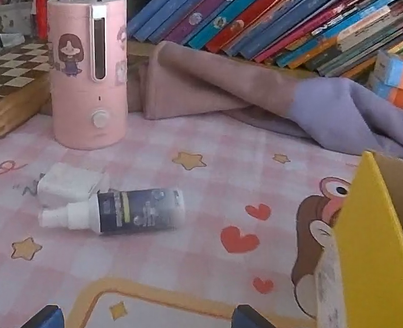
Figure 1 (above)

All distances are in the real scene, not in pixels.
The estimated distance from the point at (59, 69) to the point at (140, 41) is 11.7 inches.
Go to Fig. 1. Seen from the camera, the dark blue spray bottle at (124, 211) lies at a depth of 12.0 inches.
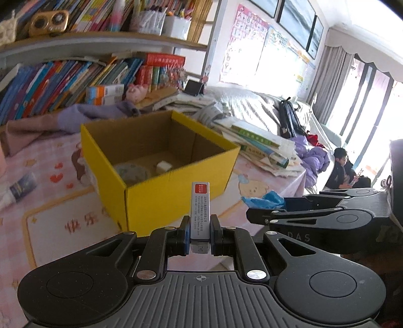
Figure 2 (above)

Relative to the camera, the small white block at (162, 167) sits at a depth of 16.1 inches.
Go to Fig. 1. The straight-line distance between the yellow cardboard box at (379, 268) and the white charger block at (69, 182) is 10.0 inches.
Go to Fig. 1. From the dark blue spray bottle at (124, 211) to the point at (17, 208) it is 4.3 inches.
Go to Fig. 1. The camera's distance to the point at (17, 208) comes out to 13.0 inches.
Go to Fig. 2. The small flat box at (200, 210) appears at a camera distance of 5.4 inches.
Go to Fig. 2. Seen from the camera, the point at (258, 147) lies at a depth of 22.2 inches.
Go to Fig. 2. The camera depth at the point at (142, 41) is 22.9 inches.
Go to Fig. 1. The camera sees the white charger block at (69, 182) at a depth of 12.9 inches.
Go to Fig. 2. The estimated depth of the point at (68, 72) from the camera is 18.5 inches.
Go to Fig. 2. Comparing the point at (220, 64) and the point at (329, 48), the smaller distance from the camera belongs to the point at (220, 64).
